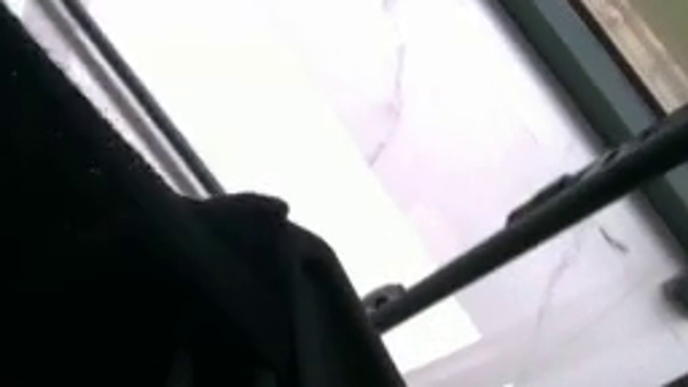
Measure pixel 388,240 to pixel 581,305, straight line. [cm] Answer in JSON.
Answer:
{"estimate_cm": 30.7}
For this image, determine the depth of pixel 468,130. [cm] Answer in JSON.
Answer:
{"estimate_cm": 132.3}
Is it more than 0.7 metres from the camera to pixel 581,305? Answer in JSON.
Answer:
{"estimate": true}
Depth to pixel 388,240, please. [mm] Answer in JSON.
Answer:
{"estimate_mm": 1181}
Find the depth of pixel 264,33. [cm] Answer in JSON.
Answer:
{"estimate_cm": 122.8}
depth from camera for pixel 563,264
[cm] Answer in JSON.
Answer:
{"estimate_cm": 130.1}
